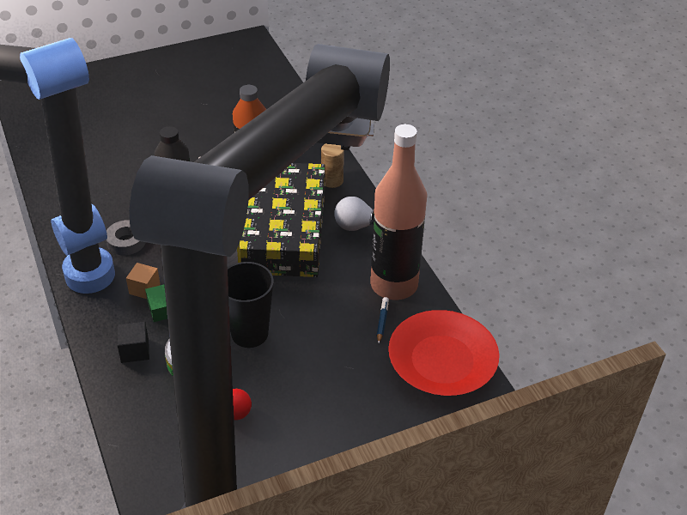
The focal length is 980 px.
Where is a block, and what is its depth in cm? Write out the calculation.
Position in the image: (142, 280)
Edge pixels: (139, 296), (147, 265)
Size in the image = √((147 - 139)² + (296 - 265)²) = 32 px
True size ≈ 5.0 cm
Distance = focal length × true size / size in the image = 980 × 5.0 / 32 = 153.1 cm
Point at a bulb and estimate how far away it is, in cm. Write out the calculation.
Position in the image: (353, 214)
Edge pixels: (354, 196), (354, 230)
Size in the image = 230 - 196 = 34 px
True size ≈ 5.5 cm
Distance = focal length × true size / size in the image = 980 × 5.5 / 34 = 158.5 cm
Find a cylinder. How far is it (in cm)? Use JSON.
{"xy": [332, 165], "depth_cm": 167.9}
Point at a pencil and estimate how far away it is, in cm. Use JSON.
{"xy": [382, 318], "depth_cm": 148.9}
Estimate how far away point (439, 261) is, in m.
2.737
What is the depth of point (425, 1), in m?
3.729
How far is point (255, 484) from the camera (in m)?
0.930
